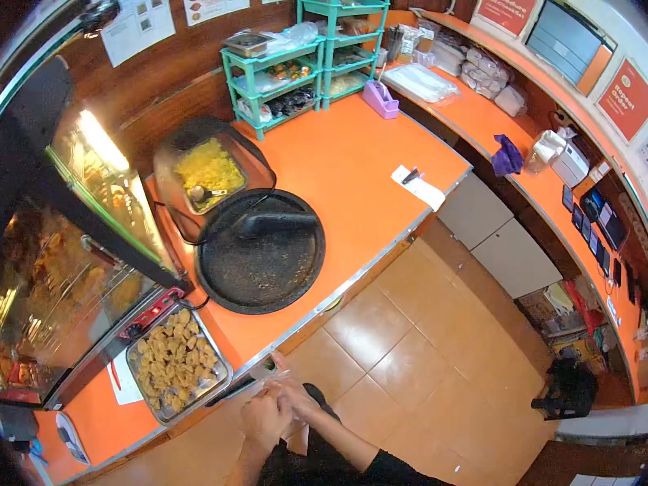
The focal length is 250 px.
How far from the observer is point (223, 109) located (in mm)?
775

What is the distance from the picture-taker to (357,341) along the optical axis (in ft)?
4.42

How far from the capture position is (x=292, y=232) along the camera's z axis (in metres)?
0.63

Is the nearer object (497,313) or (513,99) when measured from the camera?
(513,99)

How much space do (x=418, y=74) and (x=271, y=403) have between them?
1.34 metres

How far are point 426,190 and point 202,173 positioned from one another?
2.458 feet

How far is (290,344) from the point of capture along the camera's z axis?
3.716 feet

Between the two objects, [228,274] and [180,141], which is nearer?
[228,274]

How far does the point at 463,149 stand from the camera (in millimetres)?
1172

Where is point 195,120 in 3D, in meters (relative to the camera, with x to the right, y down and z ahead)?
(-0.472, -0.445, 0.742)

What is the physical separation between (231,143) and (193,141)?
152 millimetres

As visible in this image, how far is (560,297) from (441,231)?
3.369 feet

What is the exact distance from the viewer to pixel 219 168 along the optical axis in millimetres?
742

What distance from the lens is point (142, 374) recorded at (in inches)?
18.43

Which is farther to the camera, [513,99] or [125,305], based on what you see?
[513,99]

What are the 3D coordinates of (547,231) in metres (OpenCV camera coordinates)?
(1.096, -0.059, 0.853)

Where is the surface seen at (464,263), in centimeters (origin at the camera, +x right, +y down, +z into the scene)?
(98.8, 14.3, 155.7)

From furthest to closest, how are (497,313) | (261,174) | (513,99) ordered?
(497,313), (513,99), (261,174)

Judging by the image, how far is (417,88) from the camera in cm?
87.6

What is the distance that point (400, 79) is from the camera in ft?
2.97

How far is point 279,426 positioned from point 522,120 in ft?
5.46

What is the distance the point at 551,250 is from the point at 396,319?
1014 mm

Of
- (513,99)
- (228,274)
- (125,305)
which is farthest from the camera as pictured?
(513,99)
